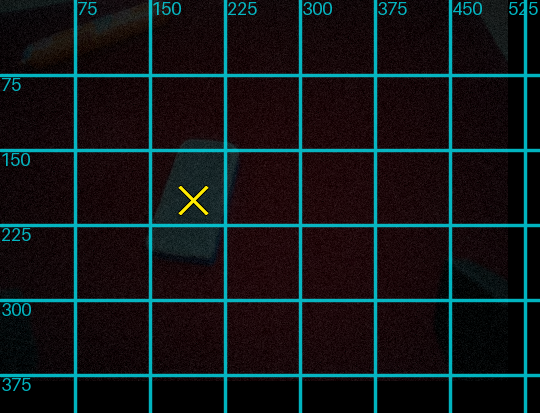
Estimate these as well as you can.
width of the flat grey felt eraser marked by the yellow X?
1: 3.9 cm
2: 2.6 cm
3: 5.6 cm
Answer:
3
